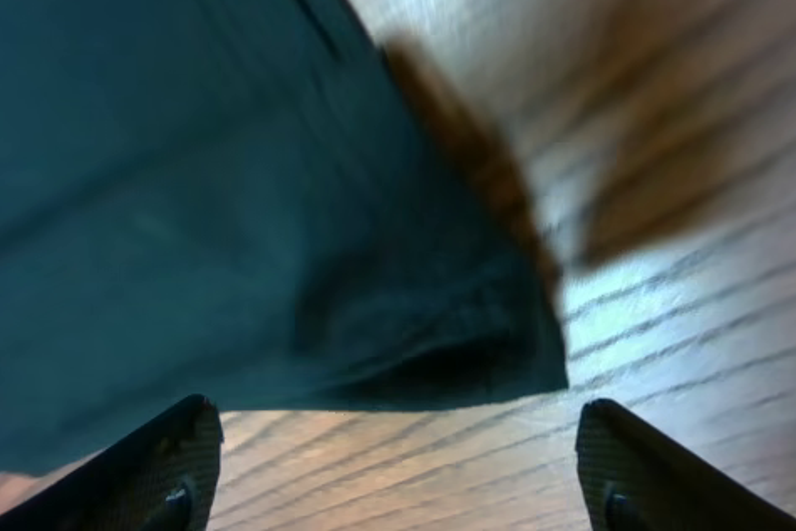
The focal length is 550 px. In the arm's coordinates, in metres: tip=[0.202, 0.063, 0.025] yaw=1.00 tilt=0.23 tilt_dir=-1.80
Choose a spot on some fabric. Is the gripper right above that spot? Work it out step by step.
Fabric: at (180, 221)
Where the gripper would land: (430, 308)
Error right in the image: about -0.063 m
Error up in the image: about 0.013 m
Image right, in the arm's axes = (cos(yaw), sin(yaw)) = (cos(1.00), sin(1.00)) = (0.540, 0.841)
Image up, in the arm's axes = (-sin(yaw), cos(yaw)) = (-0.841, 0.540)
Move = error right * image right + error up * image up = -0.063 * (0.540, 0.841) + 0.013 * (-0.841, 0.540) = (-0.045, -0.046) m
Goal = tip + move = (0.202, 0.063) + (-0.045, -0.046) = (0.157, 0.017) m
Length of the move = sqrt((-0.045)^2 + (-0.046)^2) = 0.064 m
Lined up (within 0.02 m)? 0.064 >= 0.02, so no
